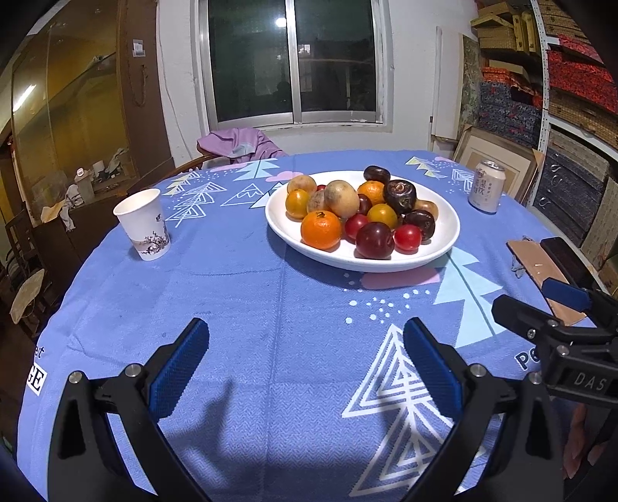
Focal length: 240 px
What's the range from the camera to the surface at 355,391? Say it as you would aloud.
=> One hundred forty-nine millimetres
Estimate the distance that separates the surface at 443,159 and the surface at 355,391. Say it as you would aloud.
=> Six hundred sixty-nine millimetres
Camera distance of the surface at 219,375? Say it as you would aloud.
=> One hundred sixty-one millimetres
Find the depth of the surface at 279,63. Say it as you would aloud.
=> One thousand ninety-nine millimetres
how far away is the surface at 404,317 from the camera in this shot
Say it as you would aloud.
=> One hundred ninety-eight millimetres
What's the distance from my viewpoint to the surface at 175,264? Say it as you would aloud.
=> Two hundred seventy-two millimetres
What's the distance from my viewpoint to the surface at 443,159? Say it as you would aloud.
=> Five hundred sixty-six millimetres
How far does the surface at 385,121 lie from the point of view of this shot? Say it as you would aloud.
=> One thousand three hundred fourteen millimetres
